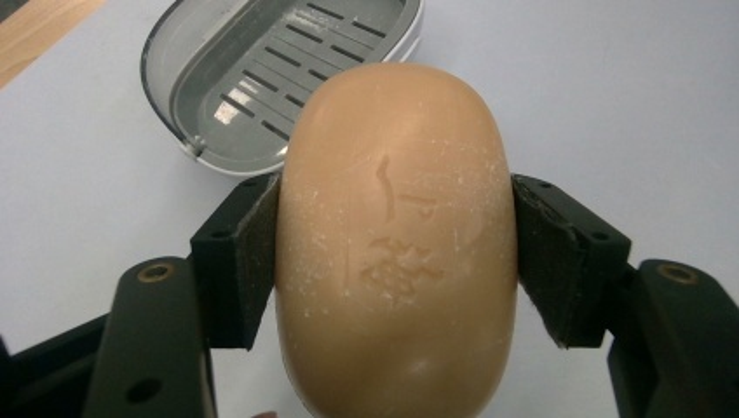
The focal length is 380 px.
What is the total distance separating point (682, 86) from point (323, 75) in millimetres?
203

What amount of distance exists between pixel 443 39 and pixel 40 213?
9.52 inches

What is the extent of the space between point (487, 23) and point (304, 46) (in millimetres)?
113

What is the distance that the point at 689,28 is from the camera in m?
0.221

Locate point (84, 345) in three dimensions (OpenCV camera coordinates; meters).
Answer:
(-0.052, 0.025, 0.068)

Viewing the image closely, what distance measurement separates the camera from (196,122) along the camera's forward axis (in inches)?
6.55

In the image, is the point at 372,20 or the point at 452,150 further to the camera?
the point at 372,20

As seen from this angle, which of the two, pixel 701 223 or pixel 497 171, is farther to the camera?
pixel 701 223

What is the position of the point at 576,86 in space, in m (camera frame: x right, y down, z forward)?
(0.117, -0.070, 0.213)

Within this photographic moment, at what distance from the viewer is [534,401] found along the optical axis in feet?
0.581

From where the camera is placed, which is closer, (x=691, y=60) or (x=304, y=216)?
(x=304, y=216)

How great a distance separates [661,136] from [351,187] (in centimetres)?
20.8

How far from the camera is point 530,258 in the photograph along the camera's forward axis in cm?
9.1

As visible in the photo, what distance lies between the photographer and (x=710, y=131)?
0.207 m

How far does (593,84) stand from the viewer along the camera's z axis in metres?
0.214

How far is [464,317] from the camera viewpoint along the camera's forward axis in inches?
3.13

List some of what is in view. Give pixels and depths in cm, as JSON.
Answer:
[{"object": "grey slotted soap dish", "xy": [264, 72], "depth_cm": 18.2}, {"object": "tan soap bar", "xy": [396, 244], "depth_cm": 7.9}]

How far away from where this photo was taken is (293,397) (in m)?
0.179
